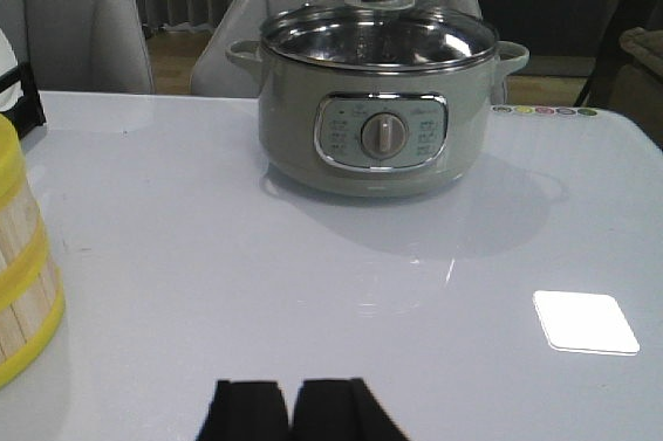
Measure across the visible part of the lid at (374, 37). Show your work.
Real span ~ 22.8 cm
Edge pixels: (262, 35), (495, 41)
Span in pixels = sqrt((495 - 262)**2 + (41 - 35)**2) = 233 px
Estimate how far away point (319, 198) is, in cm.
59.9
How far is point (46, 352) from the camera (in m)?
0.42
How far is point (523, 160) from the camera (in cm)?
67.0
